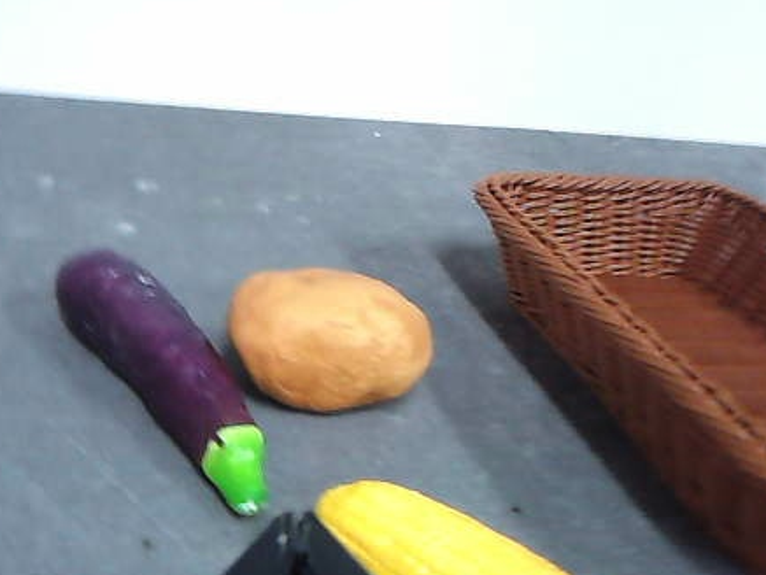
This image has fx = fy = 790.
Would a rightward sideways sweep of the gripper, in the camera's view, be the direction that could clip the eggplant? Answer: no
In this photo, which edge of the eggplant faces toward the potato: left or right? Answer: right
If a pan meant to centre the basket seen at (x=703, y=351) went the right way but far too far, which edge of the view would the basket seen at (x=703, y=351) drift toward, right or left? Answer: left
